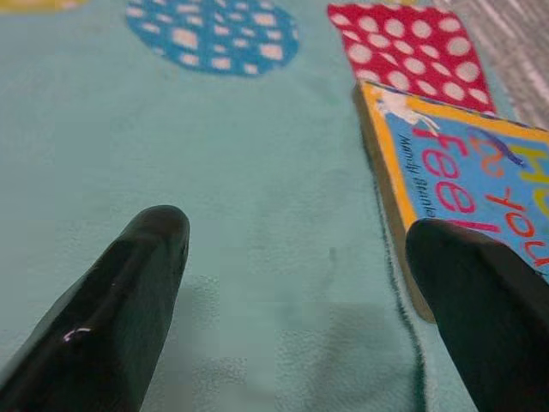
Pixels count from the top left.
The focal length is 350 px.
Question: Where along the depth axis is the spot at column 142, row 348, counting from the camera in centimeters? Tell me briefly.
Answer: Roughly 7.1cm from the viewpoint.

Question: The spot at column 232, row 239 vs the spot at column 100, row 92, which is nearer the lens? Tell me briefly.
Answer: The spot at column 232, row 239 sits closer.

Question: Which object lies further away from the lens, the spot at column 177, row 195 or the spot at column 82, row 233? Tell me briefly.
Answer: It would be the spot at column 177, row 195.

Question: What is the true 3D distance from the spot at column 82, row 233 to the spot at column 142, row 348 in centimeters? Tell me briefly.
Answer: Straight line: 9.3cm.

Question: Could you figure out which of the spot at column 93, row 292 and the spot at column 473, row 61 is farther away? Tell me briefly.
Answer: The spot at column 473, row 61 lies farther out.

